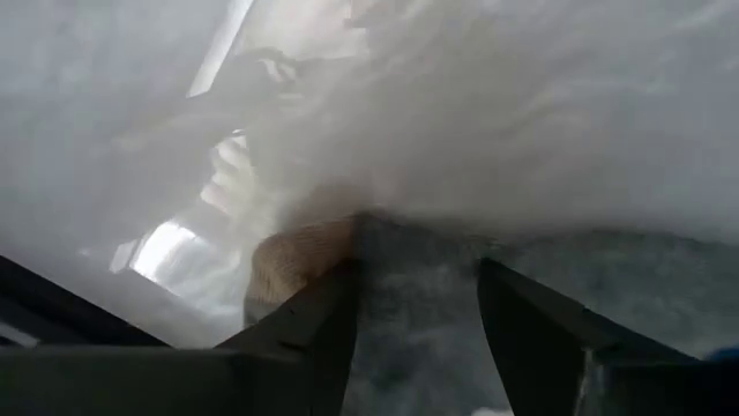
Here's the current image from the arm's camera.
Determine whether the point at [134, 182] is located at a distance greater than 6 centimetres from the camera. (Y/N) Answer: Y
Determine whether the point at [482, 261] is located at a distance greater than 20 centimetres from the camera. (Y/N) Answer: N
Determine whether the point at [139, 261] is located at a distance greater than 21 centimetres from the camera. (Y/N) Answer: N
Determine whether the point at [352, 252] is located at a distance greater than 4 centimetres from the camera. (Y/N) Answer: Y
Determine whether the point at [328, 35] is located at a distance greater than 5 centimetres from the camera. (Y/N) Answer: Y
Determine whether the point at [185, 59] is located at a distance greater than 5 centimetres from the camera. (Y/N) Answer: Y
